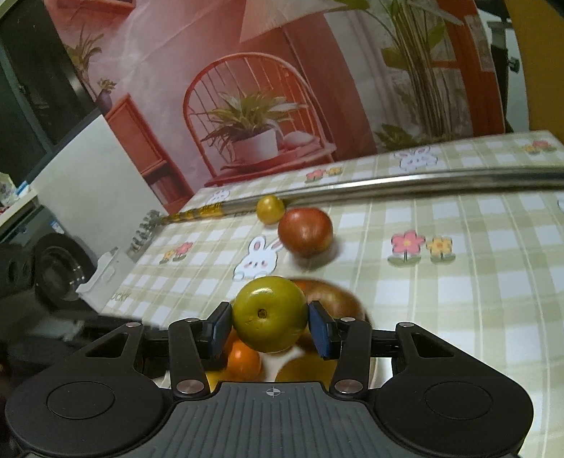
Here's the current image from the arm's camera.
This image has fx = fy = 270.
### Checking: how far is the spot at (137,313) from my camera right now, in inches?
I'd estimate 16 inches.

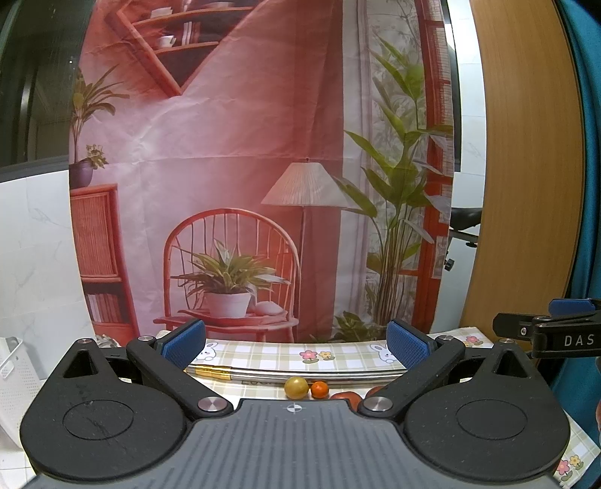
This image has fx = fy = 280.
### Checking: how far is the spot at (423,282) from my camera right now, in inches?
I'd estimate 35 inches.

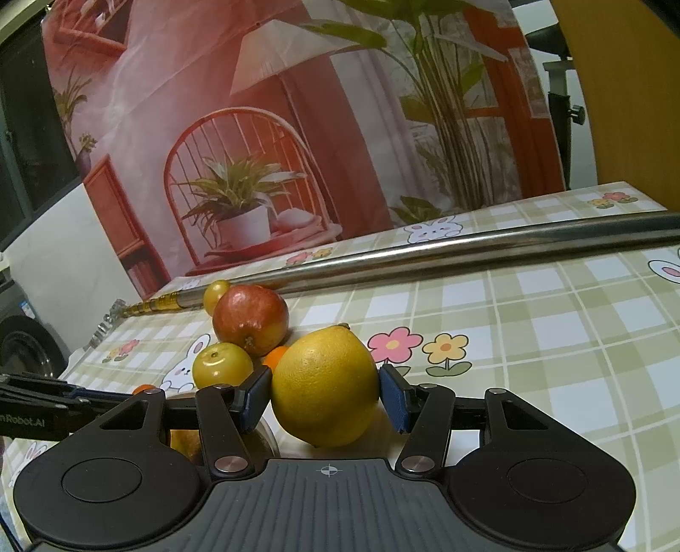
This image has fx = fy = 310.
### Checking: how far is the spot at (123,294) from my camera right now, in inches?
I'd estimate 49 inches.

